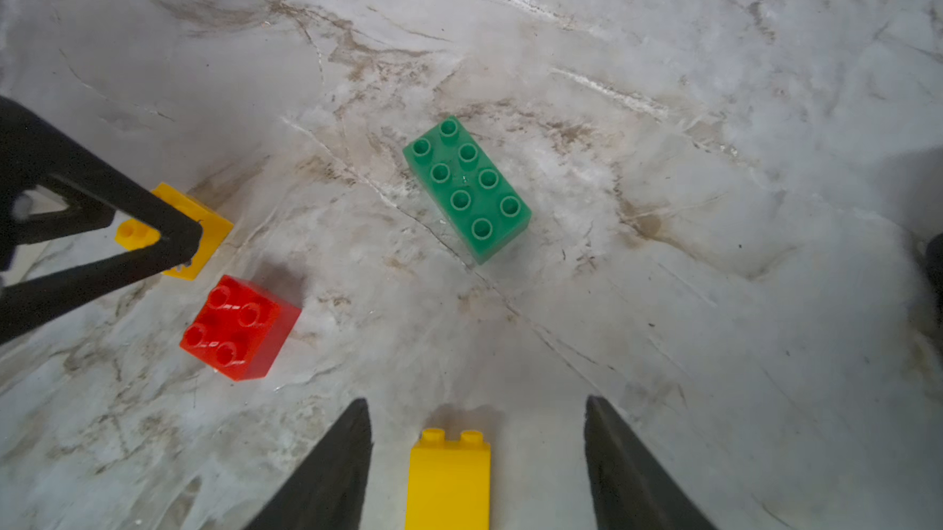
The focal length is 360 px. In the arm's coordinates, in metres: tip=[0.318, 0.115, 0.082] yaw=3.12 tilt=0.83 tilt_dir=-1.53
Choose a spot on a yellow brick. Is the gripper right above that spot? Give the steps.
Yellow brick: pixel (449, 467)
Going straight down, the gripper lands at: (491, 394)
Error right in the image ~ -0.015 m
Error up in the image ~ -0.023 m
Image right, in the arm's axes = (cos(yaw), sin(yaw)) = (cos(3.12), sin(3.12)) = (-1.000, 0.022)
Image up, in the arm's axes = (-sin(yaw), cos(yaw)) = (-0.022, -1.000)
Move = error right * image right + error up * image up = -0.015 * (-1.000, 0.022) + (-0.023) * (-0.022, -1.000) = (0.016, 0.023) m
New position = tip + move = (0.318, 0.115) + (0.016, 0.023) = (0.334, 0.138) m
Length of the move = sqrt(0.016**2 + 0.023**2) = 0.028 m
Lined up (within 0.02 m)? 0.028 >= 0.02, so no
